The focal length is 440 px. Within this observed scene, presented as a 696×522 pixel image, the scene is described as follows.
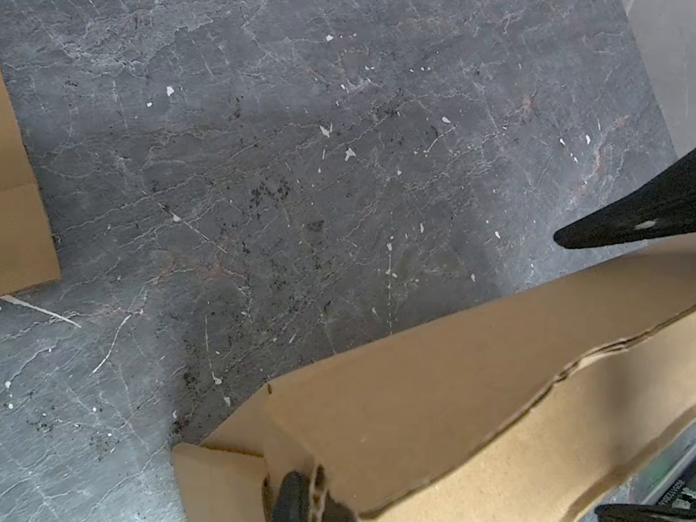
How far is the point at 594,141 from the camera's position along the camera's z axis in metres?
0.51

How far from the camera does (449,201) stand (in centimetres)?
37.7

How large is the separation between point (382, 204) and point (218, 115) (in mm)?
135

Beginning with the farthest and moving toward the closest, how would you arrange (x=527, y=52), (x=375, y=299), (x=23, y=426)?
(x=527, y=52) → (x=375, y=299) → (x=23, y=426)

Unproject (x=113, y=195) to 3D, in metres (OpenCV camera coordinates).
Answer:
(-0.135, -0.036, 0.241)

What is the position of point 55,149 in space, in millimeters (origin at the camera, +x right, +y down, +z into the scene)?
(-162, -58, 230)

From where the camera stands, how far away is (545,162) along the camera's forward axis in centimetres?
45.7

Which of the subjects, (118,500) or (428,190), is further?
(428,190)

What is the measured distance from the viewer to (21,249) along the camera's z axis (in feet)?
0.67

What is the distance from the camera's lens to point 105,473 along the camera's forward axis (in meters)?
0.22

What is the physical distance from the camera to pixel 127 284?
0.780 feet

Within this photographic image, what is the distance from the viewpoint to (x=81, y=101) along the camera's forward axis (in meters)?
0.24

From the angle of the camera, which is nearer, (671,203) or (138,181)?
(671,203)

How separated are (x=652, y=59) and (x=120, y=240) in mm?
715

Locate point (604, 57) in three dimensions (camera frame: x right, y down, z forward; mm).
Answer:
(308, -232, 555)

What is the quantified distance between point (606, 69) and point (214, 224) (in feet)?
1.71

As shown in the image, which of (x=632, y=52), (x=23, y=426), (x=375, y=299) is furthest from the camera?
(x=632, y=52)

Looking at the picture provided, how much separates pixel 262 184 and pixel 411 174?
130 millimetres

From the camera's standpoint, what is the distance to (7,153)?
0.689 ft

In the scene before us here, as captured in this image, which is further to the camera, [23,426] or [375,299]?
[375,299]

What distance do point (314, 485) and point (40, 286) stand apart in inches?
7.97

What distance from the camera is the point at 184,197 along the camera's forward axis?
26.2cm

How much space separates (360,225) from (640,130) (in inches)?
17.43
